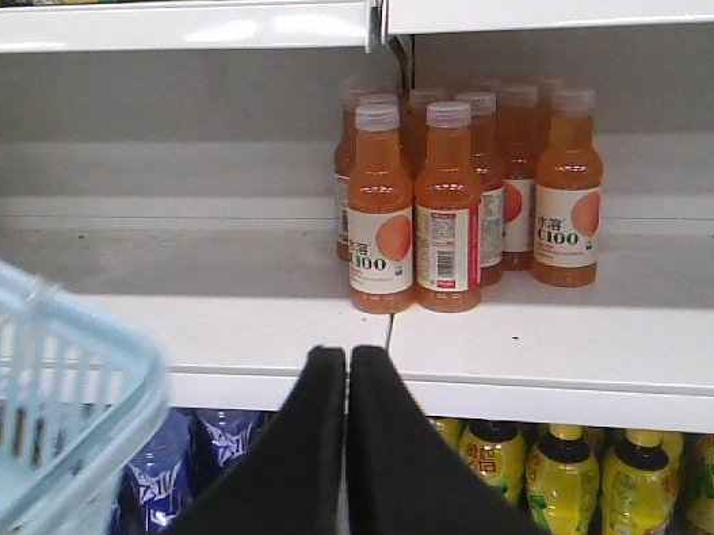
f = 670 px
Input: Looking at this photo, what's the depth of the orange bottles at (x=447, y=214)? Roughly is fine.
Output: Around 61 cm.
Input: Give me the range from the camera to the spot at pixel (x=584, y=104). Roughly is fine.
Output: Around 63 cm.
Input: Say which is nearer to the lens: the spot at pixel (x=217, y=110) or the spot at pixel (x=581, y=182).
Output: The spot at pixel (x=581, y=182).
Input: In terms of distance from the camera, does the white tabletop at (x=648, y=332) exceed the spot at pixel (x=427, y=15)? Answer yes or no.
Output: Yes.
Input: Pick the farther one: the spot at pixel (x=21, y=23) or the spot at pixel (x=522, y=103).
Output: The spot at pixel (x=522, y=103).
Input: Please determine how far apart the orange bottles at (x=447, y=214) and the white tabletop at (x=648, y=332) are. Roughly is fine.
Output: Around 20 cm.
